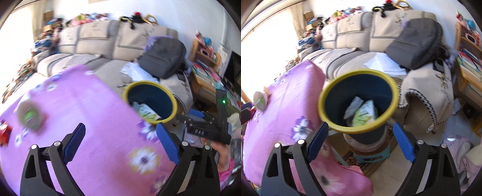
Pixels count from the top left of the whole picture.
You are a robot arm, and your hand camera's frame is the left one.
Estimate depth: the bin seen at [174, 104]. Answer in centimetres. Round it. Approx. 34 centimeters
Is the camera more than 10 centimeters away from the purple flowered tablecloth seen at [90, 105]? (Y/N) Y
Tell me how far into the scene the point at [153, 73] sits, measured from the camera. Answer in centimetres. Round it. Approx. 69 centimeters
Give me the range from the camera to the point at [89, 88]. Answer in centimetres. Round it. Approx. 32 centimeters
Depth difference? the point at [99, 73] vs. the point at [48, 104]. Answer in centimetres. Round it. Approx. 57 centimeters
